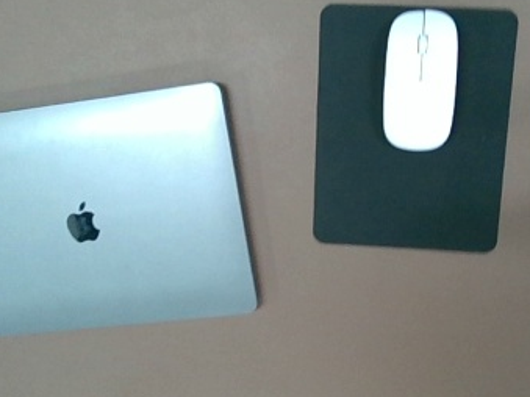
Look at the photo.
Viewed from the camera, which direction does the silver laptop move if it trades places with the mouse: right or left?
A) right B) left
A
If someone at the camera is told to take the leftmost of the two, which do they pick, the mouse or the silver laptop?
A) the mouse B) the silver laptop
B
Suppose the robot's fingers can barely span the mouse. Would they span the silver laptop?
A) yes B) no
B
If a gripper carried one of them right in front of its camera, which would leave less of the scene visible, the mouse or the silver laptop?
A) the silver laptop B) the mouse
A
